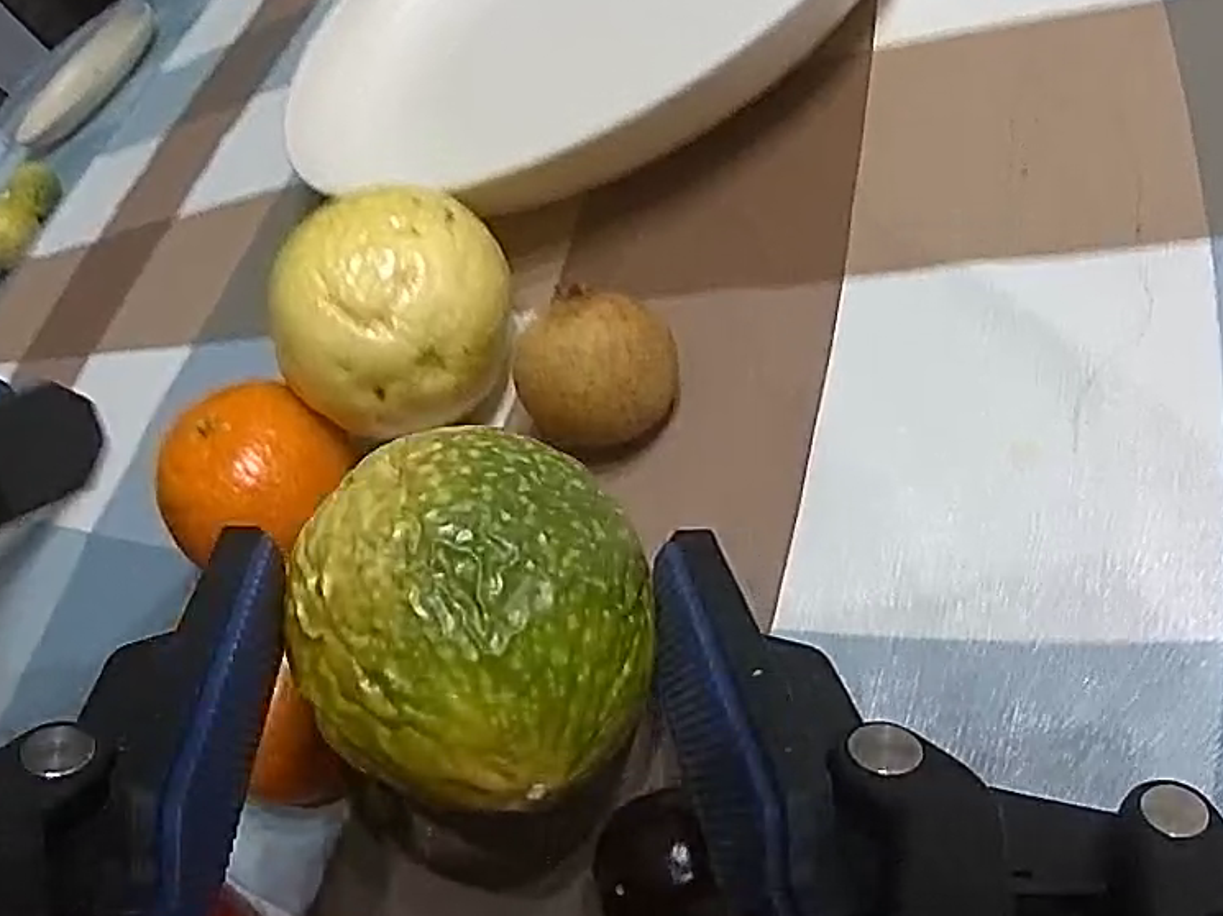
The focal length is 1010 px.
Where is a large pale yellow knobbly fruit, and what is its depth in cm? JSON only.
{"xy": [391, 307], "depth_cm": 17.7}
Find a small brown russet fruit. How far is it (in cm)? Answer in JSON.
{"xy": [593, 370], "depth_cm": 16.3}
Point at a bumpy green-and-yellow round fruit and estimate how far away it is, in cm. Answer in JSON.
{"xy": [470, 641], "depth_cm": 10.2}
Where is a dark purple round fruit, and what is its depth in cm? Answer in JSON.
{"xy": [667, 870], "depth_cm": 10.2}
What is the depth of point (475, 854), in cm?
14.0
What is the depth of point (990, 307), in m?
0.15
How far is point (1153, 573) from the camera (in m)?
0.11
